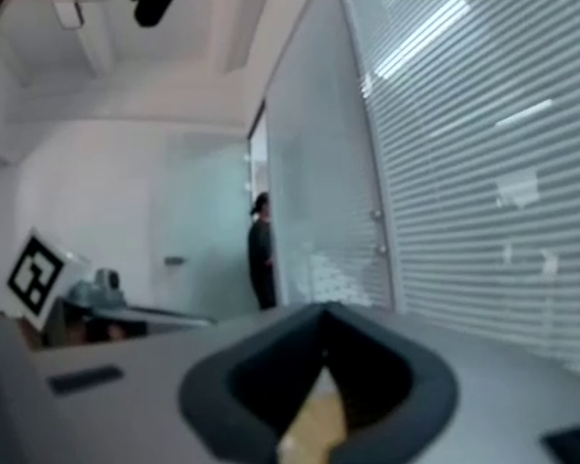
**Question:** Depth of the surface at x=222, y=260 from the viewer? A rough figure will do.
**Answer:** 253cm

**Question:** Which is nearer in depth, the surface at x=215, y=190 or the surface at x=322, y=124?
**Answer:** The surface at x=322, y=124

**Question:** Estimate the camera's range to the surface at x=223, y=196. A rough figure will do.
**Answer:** 256cm

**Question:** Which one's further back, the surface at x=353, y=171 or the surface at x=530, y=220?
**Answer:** The surface at x=353, y=171

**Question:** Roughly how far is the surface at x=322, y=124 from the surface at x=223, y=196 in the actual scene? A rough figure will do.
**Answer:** 192cm

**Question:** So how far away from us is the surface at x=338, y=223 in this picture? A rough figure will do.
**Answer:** 81cm

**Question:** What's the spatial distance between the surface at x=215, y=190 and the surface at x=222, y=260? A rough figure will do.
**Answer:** 78cm

